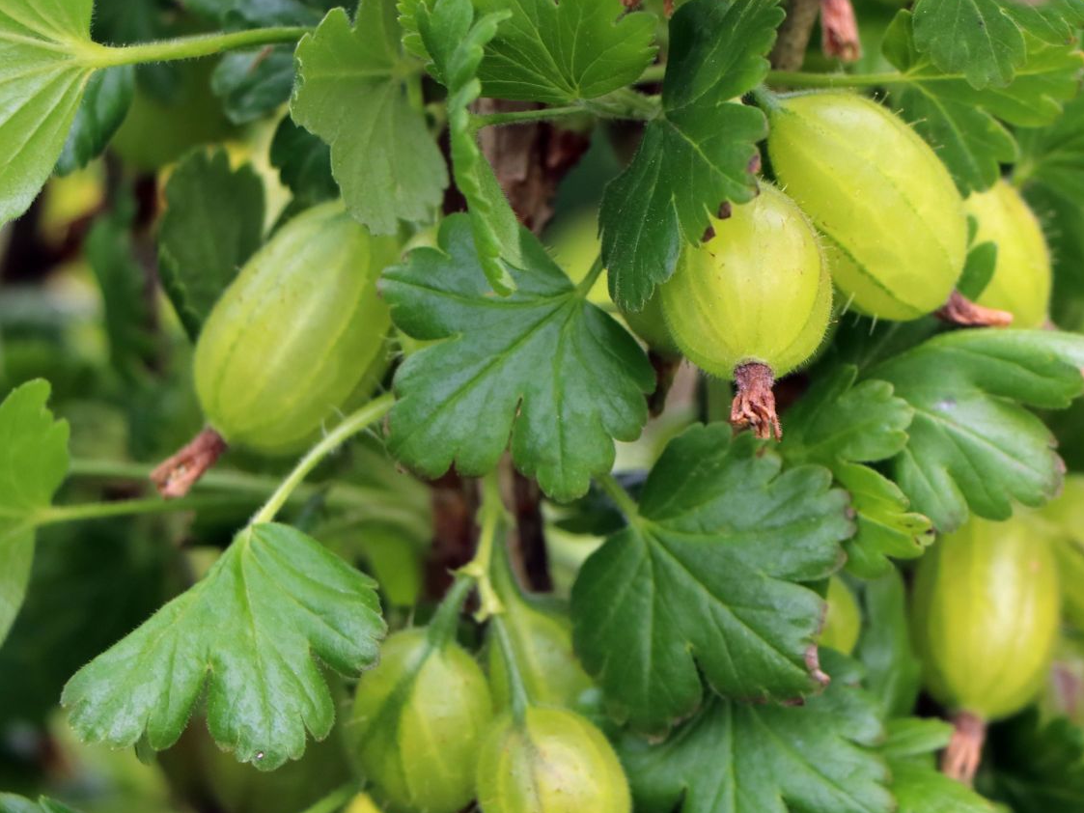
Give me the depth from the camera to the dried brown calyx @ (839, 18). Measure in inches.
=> 7.1 in
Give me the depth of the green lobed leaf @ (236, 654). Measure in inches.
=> 7.5 in
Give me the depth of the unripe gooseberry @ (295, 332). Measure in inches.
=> 8.1 in
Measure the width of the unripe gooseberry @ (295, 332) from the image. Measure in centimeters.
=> 1.6 cm
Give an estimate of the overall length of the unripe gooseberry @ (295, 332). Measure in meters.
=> 0.023 m
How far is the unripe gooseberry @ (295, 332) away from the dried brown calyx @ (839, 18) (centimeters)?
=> 5.9 cm
